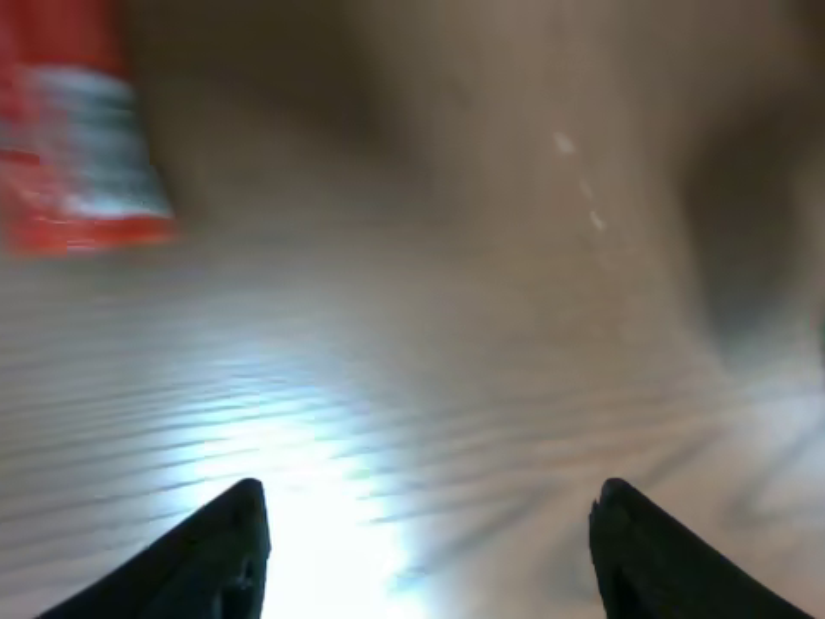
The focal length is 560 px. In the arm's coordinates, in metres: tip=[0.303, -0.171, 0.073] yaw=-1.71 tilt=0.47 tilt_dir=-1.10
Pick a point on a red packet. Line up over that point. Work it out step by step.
Red packet: pixel (43, 88)
Spot straight below the gripper: (319, 369)
Offset right in the image ≈ -0.062 m
Offset up in the image ≈ 0.075 m
Image right, in the arm's axes = (cos(yaw), sin(yaw)) = (cos(-1.71), sin(-1.71)) = (-0.139, -0.990)
Image up, in the arm's axes = (-sin(yaw), cos(yaw)) = (0.990, -0.139)
Move = offset right × image right + offset up × image up = -0.062 × (-0.139, -0.990) + 0.075 × (0.990, -0.139) = (0.083, 0.051) m
New position = tip + move = (0.303, -0.171) + (0.083, 0.051) = (0.386, -0.120) m
Length of the move = √(0.083² + 0.051²) = 0.097 m
Lined up already (within 0.02 m)? 0.097 ≥ 0.02, so no
